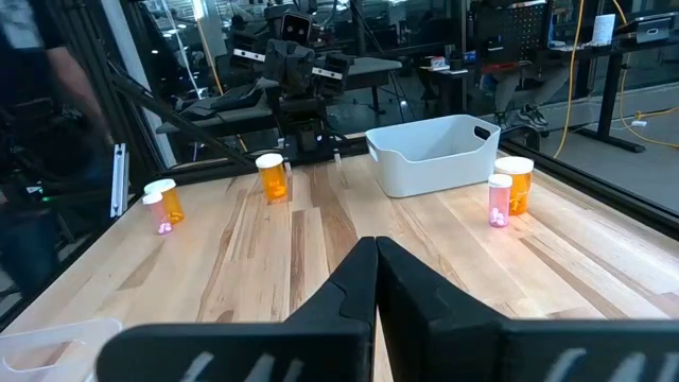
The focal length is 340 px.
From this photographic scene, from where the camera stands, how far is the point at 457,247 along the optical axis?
0.399m

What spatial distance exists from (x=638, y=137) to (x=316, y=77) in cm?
336.0

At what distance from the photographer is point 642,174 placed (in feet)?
7.464

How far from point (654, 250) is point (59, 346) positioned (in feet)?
1.984

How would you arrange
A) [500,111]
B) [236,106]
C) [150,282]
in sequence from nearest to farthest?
[150,282] < [236,106] < [500,111]

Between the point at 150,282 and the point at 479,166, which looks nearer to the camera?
the point at 150,282

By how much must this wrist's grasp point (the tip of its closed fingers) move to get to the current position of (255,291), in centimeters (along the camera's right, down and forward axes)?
(-10.9, 9.0, 26.5)

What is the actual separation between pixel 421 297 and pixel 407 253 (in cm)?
2.5

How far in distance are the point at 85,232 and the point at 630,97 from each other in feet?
14.795

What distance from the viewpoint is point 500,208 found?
16.43 inches

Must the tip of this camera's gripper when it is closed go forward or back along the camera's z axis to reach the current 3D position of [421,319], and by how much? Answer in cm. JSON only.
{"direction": "back", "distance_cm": 4.9}

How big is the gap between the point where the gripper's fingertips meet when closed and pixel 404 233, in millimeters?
340

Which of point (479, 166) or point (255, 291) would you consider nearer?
point (255, 291)

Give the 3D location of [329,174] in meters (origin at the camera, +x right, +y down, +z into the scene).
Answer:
(-0.032, -0.034, 0.674)

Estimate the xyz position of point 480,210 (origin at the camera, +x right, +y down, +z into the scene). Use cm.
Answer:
(18.3, 2.6, 46.9)

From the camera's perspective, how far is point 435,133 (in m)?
0.668

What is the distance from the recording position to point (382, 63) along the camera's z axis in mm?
1159

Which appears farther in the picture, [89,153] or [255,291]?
[89,153]

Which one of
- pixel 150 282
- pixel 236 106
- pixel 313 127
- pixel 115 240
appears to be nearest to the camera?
pixel 150 282

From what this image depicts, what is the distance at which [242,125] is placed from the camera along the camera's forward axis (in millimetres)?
1058

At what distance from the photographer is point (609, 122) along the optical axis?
2910 millimetres

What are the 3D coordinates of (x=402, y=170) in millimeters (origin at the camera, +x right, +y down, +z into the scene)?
(85, -32, 516)

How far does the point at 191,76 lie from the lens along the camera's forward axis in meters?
3.501

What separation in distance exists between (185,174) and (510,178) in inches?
25.25

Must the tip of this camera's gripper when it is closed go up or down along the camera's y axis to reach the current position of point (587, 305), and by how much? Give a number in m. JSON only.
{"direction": "down", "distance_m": 0.080}

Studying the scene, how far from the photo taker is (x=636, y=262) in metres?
0.335

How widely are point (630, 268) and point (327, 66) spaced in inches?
18.85
